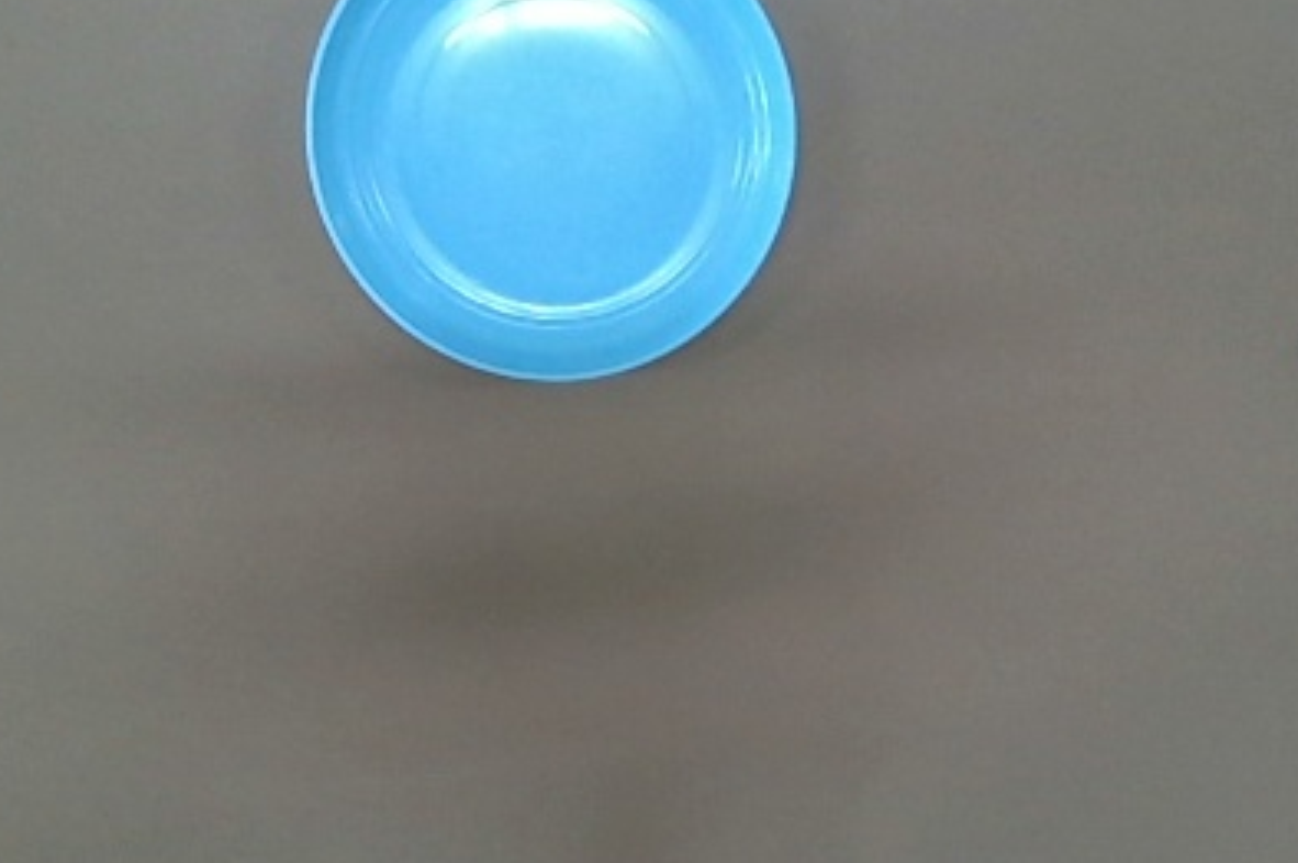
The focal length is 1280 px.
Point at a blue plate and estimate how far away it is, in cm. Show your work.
Position in the image: (551, 110)
Edge pixels: (308, 131), (792, 131)
Size in pixels = 792 - 308 = 484 px
Real size ~ 19.6 cm
Distance = focal length * real size / size in pixels = 1280 * 19.6 / 484 = 51.8 cm
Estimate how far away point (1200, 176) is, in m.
0.56
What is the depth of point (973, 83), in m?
0.54
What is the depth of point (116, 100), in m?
0.52
